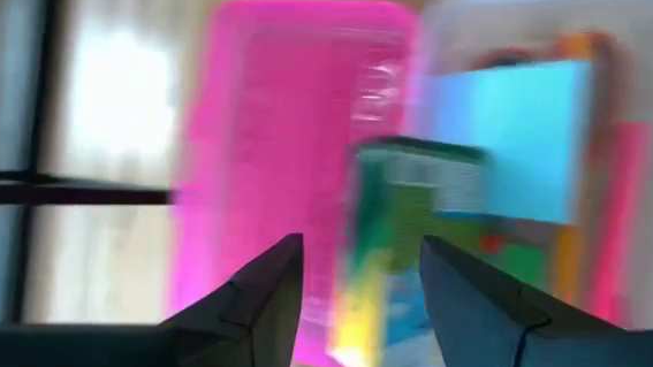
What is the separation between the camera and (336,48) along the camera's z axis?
0.856 ft

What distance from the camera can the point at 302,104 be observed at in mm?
271

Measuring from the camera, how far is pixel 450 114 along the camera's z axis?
20.0cm

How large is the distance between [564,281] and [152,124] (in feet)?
1.086

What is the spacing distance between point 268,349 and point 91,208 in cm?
36.6

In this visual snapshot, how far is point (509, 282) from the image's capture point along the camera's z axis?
0.243 ft

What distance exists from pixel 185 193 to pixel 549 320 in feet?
0.978

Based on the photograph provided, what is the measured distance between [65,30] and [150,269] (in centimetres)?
27.6

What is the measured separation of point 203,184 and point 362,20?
0.176 m

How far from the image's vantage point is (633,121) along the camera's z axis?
0.597 ft

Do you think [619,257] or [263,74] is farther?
[263,74]

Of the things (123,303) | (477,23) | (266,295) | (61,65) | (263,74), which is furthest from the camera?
(61,65)

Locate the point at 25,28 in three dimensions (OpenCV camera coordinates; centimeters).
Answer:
(-31.6, -16.3, 39.7)

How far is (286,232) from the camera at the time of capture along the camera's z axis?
0.271 meters

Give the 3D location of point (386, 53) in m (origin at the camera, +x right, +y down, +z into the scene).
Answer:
(0.040, -0.086, 0.247)

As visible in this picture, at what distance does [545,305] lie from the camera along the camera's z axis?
6.4 cm

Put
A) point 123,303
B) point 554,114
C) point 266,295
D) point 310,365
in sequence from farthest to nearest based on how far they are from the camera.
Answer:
1. point 123,303
2. point 310,365
3. point 554,114
4. point 266,295

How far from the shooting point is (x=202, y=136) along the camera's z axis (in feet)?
1.022

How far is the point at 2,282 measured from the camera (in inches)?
15.11

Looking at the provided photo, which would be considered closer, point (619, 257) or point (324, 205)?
point (619, 257)

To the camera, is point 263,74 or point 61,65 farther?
point 61,65

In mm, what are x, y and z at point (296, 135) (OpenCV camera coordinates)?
(-22, -35, 272)

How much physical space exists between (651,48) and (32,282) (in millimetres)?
541
